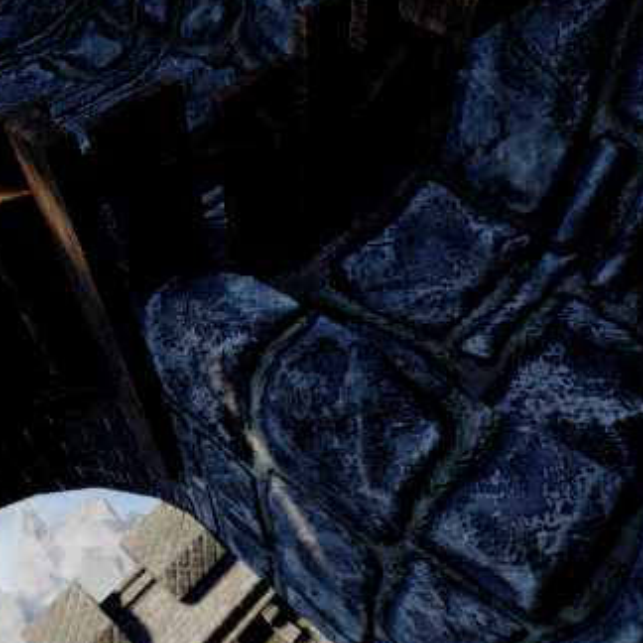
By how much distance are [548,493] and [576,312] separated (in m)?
0.99

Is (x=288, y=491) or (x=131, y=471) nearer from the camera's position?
(x=288, y=491)

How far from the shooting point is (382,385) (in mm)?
2014

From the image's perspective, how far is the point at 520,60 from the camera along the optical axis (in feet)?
8.48

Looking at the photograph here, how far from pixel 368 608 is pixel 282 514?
1.78 ft

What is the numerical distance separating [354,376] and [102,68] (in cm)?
275

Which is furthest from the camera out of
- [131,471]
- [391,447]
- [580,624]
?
[131,471]

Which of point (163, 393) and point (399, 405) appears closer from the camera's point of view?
point (399, 405)

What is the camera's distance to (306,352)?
2097 mm

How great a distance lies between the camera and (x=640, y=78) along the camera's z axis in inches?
92.3

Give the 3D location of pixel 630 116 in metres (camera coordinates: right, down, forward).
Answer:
(1.12, -0.74, 2.44)

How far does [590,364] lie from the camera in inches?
94.3

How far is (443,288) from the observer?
2.63 metres

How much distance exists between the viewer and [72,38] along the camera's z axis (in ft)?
12.9

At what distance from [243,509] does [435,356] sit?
4.36 ft

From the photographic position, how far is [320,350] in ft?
6.90

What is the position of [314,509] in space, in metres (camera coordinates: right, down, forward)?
(-0.03, 0.72, 2.38)

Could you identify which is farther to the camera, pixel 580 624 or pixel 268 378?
pixel 268 378

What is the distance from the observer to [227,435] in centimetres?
255

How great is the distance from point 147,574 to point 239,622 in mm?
2167

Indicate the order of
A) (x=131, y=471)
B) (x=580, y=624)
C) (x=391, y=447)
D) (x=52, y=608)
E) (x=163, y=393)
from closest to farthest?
(x=580, y=624) < (x=391, y=447) < (x=163, y=393) < (x=131, y=471) < (x=52, y=608)

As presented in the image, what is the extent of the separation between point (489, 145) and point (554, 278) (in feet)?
2.14

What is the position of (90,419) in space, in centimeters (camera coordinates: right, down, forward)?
(-130, 56, 346)
